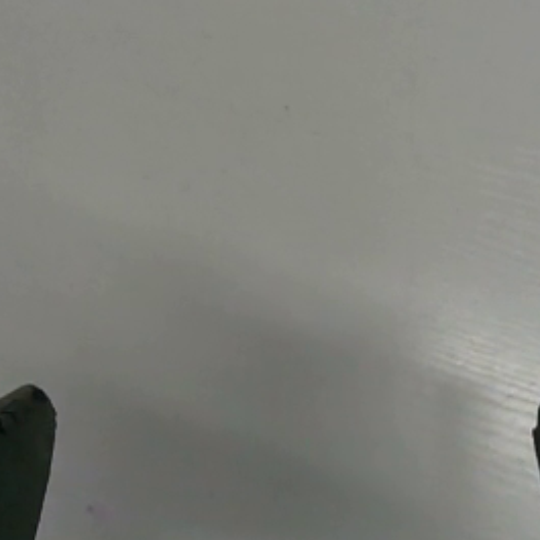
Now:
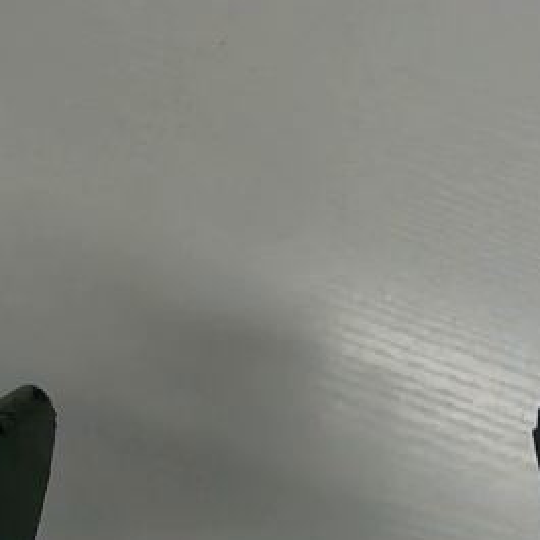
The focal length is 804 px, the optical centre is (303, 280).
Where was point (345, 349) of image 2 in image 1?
[425, 366]
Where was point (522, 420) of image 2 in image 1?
out of view
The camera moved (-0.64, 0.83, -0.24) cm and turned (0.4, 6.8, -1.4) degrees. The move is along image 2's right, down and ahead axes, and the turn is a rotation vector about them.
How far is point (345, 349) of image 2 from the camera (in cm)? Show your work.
Same point in image 1: (425, 366)
Lens distortion: small
Without the rotation = (425, 366) rotated by (-0.4, -6.8, 1.4) degrees = (327, 373)
Shift in y = 373 − 349 = 24 px
Pixels from centre = 373 − 280 = 93 px
Depth = (focal length × move down − pixels from centre × move ahead) / shift = (804 × 0.83 − 93 × (-0.24)) / 24 = (667.32 − (-22.32)) / 24 = 689.64 / 24 = 28.7 cm
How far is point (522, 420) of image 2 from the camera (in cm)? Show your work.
Same point in image 1: out of view, so can't triangulate
Depth ≈ 28.8 cm
